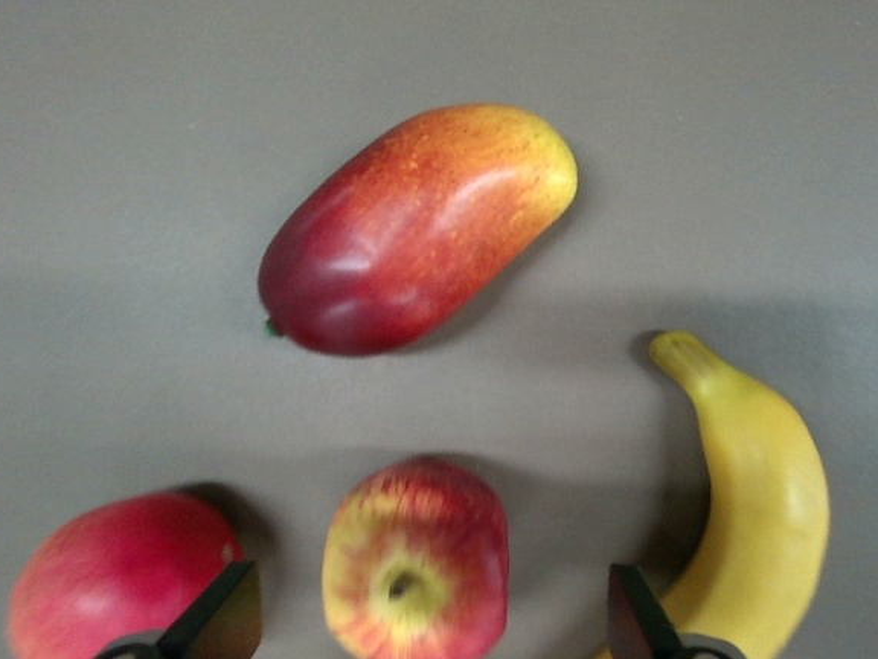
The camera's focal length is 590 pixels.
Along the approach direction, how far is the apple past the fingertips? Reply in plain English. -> To be level with the apple, the gripper must still advance 28mm.
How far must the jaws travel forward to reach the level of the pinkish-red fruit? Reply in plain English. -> Only counting the approach direction, the pinkish-red fruit is forward of the fingertip plane by 34mm.
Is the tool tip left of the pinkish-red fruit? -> No
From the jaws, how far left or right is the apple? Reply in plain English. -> The TCP must translate sideways to align with the apple, by 7mm to the left.
